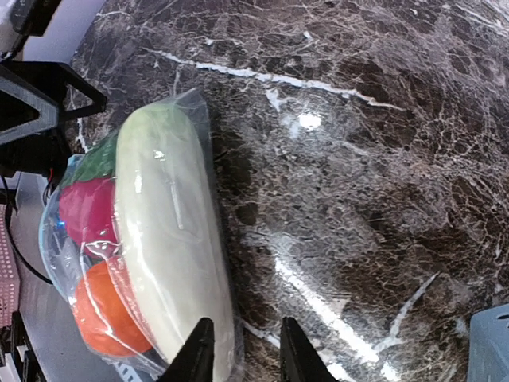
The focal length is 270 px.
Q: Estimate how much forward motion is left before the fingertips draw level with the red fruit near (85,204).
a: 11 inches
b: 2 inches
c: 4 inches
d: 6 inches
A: c: 4 inches
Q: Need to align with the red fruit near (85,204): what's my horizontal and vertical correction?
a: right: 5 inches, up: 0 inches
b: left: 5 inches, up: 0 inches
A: b: left: 5 inches, up: 0 inches
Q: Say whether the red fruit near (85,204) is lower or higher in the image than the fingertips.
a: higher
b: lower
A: a: higher
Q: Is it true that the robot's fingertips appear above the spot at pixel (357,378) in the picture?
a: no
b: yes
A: b: yes
